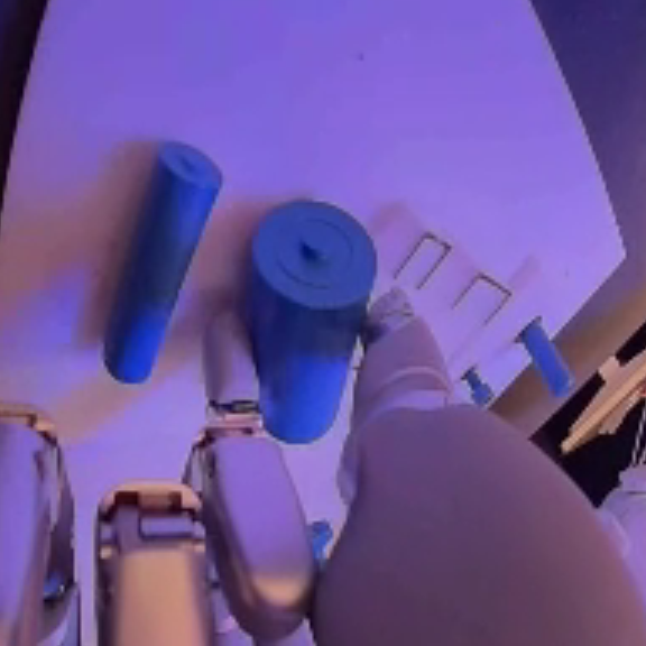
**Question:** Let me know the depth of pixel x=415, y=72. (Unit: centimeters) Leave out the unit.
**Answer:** 11.7

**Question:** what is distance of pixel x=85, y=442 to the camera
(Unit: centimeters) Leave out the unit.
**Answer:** 13.7

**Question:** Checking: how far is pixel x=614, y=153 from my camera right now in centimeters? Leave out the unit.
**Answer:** 20.4

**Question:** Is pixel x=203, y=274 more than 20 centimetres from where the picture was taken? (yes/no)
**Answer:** no

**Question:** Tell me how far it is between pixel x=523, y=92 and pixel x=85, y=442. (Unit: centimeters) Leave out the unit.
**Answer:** 17.4

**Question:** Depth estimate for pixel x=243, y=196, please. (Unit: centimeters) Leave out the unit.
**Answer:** 11.4

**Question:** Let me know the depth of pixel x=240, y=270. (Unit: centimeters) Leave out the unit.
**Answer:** 12.9

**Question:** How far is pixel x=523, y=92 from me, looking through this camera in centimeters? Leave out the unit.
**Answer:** 14.2

